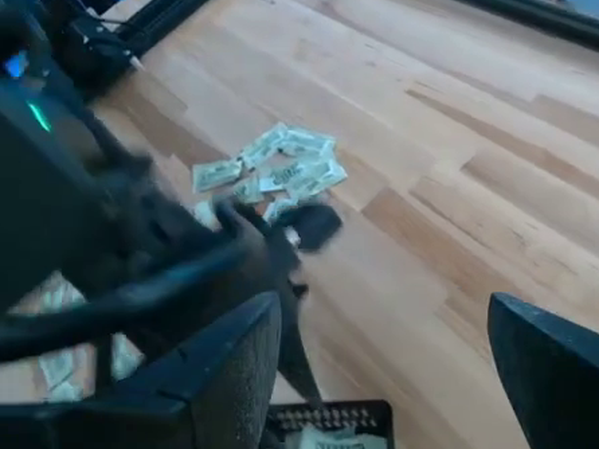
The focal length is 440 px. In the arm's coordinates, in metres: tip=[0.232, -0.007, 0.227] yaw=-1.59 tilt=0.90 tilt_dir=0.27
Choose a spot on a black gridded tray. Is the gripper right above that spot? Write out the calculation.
Black gridded tray: pixel (365, 414)
Where the gripper would land: (479, 411)
Offset right in the picture ≈ -0.071 m
Offset up in the picture ≈ -0.005 m
Picture right, in the arm's axes = (cos(yaw), sin(yaw)) = (cos(-1.59), sin(-1.59)) = (-0.019, -1.000)
Picture up, in the arm's axes = (-sin(yaw), cos(yaw)) = (1.000, -0.019)
Move = offset right · picture right + offset up · picture up = -0.071 · (-0.019, -1.000) + (-0.005) · (1.000, -0.019) = (-0.004, 0.071) m
New position = tip + move = (0.232, -0.007) + (-0.004, 0.071) = (0.228, 0.064) m
Length of the move = √((-0.004)² + 0.071²) = 0.071 m
Lined up (within 0.02 m)? 0.071 ≥ 0.02, so no
